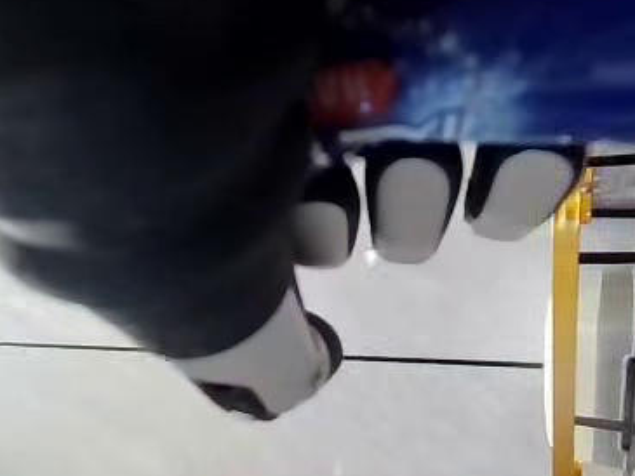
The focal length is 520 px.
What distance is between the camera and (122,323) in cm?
7.6

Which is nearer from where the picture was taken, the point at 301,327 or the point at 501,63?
the point at 501,63

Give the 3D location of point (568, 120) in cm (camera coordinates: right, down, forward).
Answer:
(3.4, -1.6, 6.8)

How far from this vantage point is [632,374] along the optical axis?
310mm

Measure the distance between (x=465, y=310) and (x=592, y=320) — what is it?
16.6 cm

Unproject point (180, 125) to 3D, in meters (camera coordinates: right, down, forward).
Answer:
(-0.012, -0.010, 0.051)

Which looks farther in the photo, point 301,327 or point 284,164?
point 301,327

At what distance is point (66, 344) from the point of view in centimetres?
70.0

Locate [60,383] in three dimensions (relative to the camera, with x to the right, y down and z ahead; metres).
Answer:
(-0.348, 0.200, 0.748)

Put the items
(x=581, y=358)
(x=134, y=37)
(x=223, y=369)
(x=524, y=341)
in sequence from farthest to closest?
1. (x=524, y=341)
2. (x=581, y=358)
3. (x=223, y=369)
4. (x=134, y=37)

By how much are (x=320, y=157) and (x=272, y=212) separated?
0.02 metres

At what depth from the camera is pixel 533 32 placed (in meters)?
0.06

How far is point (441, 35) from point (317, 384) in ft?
0.30

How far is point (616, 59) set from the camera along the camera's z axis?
0.197ft

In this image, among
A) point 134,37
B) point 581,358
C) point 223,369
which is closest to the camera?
point 134,37

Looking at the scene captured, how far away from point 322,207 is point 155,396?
2.074ft

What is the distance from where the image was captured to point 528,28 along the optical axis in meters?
0.06

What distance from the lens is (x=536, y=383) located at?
1.492 ft

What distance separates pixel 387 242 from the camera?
0.447 ft

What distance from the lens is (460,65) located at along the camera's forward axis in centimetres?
6.7

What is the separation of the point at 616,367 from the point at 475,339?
0.547 feet

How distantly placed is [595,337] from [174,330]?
31.5 cm

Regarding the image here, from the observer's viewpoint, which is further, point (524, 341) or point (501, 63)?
point (524, 341)
